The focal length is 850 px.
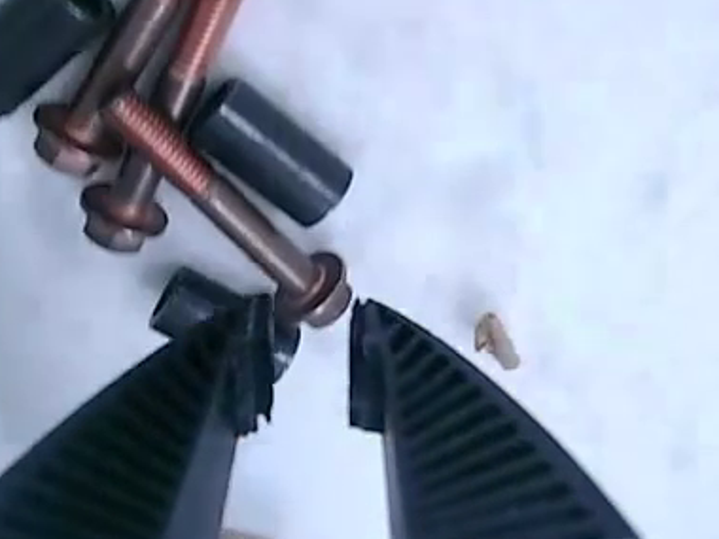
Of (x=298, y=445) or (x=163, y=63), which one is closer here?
(x=163, y=63)

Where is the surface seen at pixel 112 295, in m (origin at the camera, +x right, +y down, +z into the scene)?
(-0.063, 0.007, 0.218)

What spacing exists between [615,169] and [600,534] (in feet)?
0.401

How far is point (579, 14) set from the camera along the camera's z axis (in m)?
0.175

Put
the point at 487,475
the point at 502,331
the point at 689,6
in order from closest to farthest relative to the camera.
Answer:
the point at 487,475 < the point at 689,6 < the point at 502,331

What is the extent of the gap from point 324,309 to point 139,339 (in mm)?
57

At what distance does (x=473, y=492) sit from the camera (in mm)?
94

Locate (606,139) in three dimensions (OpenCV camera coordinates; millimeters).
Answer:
(55, -29, 191)

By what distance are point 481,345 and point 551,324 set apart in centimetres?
1.8

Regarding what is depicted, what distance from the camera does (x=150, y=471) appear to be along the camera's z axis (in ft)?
0.318

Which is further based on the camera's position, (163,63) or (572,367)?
(572,367)

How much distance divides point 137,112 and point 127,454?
0.093 meters

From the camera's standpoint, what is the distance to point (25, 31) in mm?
163

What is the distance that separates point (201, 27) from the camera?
16.9 centimetres

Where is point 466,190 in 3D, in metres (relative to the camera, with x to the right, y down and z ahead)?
(0.025, -0.019, 0.199)

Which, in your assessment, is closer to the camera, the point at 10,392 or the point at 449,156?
the point at 449,156

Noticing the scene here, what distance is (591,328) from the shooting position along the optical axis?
0.220 meters

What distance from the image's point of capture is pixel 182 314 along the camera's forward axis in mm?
203

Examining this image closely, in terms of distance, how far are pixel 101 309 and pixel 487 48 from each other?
0.118 meters

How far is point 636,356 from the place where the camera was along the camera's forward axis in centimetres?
22.4

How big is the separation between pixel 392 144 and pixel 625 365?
87 millimetres

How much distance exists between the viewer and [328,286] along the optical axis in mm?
199

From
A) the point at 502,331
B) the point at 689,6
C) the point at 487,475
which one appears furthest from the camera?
the point at 502,331
